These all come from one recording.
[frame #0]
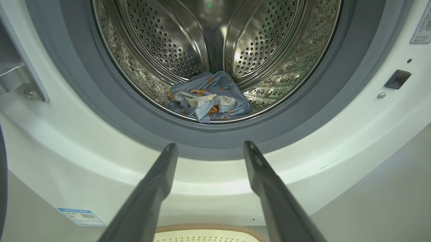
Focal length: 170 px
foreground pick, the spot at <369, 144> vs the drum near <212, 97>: the spot at <369, 144>
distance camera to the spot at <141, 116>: 0.211 metres
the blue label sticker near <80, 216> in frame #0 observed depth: 0.344 metres
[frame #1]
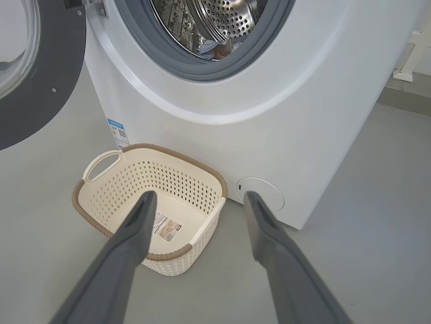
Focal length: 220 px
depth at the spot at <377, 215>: 0.541 metres
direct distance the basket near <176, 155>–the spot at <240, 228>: 0.216 metres
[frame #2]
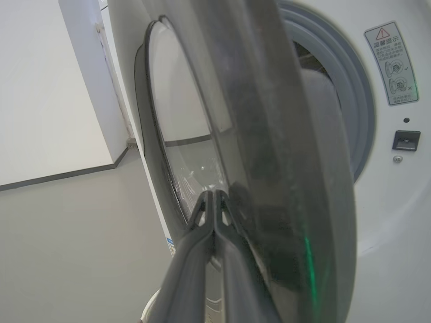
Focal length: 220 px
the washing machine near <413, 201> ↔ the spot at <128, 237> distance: 0.849 metres
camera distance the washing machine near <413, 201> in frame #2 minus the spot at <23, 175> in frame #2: -1.308 metres
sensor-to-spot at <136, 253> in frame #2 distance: 0.754 metres
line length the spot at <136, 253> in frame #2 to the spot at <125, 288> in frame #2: 0.145 metres
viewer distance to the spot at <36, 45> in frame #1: 0.323 metres
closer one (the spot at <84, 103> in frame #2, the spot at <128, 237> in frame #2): the spot at <128, 237> in frame #2
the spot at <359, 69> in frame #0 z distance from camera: 0.155 metres
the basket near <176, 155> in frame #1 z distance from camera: 0.484 metres
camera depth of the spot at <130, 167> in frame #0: 0.239 metres
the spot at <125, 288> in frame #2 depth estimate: 0.619 metres
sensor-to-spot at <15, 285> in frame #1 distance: 0.386 metres
